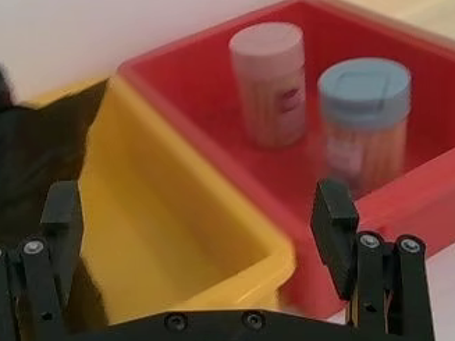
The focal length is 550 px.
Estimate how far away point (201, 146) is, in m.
0.31
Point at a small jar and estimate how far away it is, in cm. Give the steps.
Location: (365, 92)
Edges: (324, 128), (405, 128)
Size in pixels = 405 - 324 = 81 px
True size ≈ 4.4 cm
Depth = focal length · true size / size in pixels = 550 · 4.4 / 81 = 29.9 cm
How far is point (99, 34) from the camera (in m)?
0.46
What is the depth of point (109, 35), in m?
0.46
